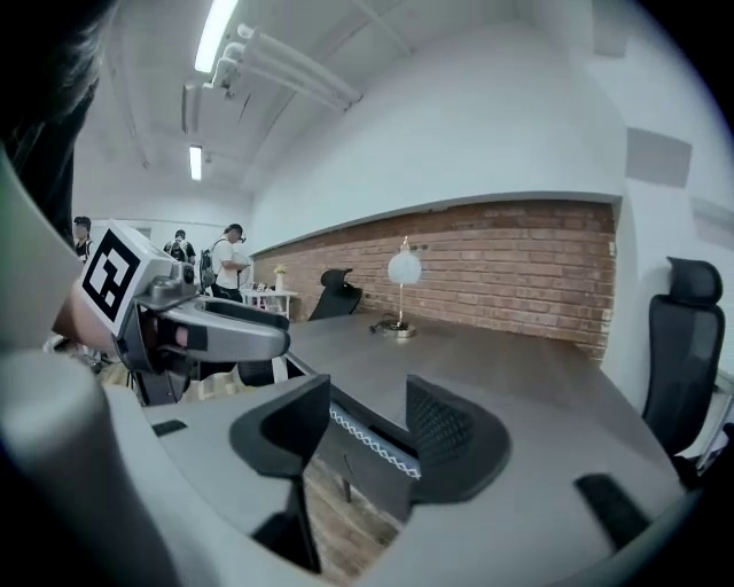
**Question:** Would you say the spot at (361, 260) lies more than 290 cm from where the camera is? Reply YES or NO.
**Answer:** NO

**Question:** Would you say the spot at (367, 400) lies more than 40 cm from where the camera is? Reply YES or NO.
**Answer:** NO

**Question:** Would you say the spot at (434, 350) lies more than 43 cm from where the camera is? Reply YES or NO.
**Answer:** YES

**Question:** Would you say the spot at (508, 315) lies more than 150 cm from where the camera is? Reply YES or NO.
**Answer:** NO

